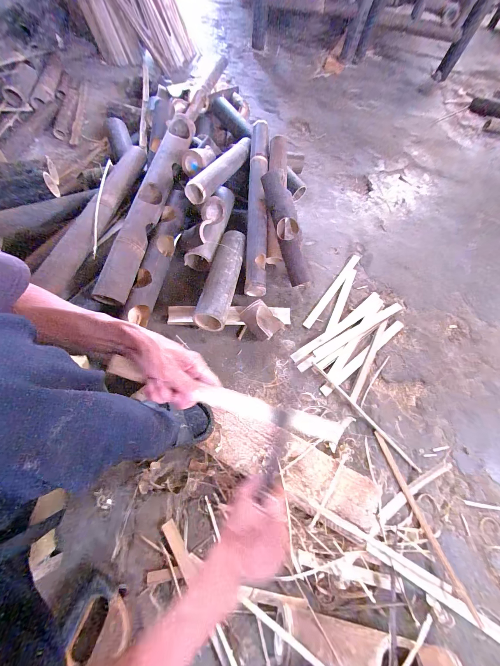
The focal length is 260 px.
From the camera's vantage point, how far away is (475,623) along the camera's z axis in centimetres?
54.7

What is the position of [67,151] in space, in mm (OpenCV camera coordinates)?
(-729, -729, 942)

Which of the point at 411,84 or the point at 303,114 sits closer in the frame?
the point at 303,114

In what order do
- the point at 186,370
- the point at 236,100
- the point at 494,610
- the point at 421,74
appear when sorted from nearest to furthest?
1. the point at 186,370
2. the point at 494,610
3. the point at 236,100
4. the point at 421,74

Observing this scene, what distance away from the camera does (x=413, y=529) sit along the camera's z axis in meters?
0.59

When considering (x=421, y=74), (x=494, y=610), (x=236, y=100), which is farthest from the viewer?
(x=421, y=74)

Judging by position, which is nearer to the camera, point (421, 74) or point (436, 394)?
point (436, 394)

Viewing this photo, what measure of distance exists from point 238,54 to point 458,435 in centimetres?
230.1

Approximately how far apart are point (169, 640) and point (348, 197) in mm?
1208

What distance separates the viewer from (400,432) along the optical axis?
0.68 metres

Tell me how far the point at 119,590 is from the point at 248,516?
34.4 centimetres

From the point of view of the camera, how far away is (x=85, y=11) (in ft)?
4.71

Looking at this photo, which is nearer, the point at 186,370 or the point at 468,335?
the point at 186,370

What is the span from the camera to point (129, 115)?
1.04 metres

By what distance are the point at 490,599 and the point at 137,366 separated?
813mm

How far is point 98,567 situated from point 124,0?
2640 millimetres

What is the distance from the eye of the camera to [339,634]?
490 millimetres

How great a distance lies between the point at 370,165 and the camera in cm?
108.0

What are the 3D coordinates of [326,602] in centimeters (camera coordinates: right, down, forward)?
(13.8, 49.6, 53.0)

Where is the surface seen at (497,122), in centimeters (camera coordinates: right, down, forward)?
(124.6, -108.2, 127.8)

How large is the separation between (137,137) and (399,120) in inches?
54.05

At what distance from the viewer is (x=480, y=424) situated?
0.70 m

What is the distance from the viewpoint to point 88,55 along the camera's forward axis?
127.2 centimetres
